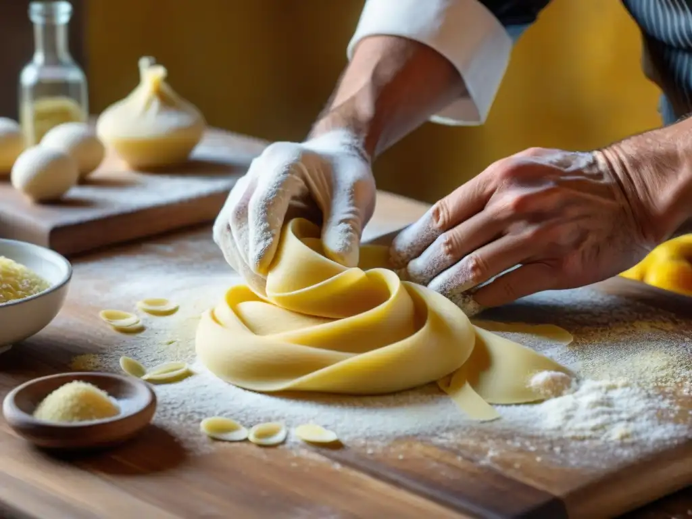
> How far is the pasta dough @ <359, 332> from where the picture was taken? In cm, please.
Roughly 88.0 cm
> what's the real distance the pasta dough ball @ <151, 121> to the small pasta cutout @ <224, 429>
In cm, please.
Roughly 46.0 cm
> How far do you reckon the pasta dough @ <359, 332> is from the point at <165, 182>? In cm, please.
Roughly 36.1 cm
> Pick the nearer of the pasta dough ball @ <151, 121> and the small pasta cutout @ <224, 429>.
The small pasta cutout
